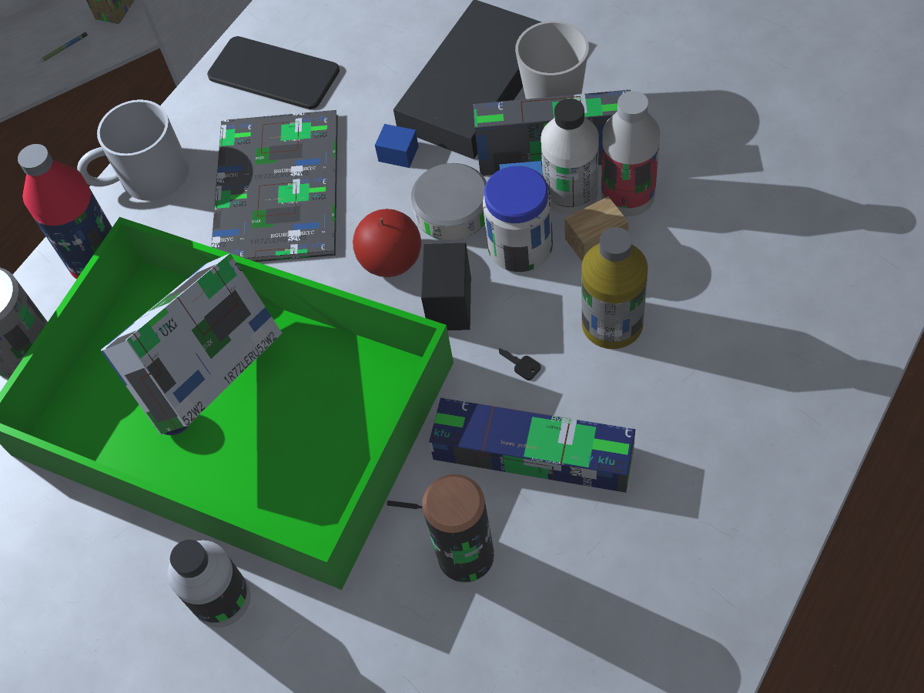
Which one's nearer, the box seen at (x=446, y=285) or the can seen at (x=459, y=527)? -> Closer: the can
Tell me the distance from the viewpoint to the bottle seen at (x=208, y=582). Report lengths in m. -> It's 1.04 m away.
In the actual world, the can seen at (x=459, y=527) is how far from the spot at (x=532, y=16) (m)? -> Around 0.73 m.
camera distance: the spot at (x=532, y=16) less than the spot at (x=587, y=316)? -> No
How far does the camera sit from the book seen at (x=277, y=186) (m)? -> I'd say 1.36 m.
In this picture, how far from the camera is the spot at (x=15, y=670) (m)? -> Approximately 1.11 m.
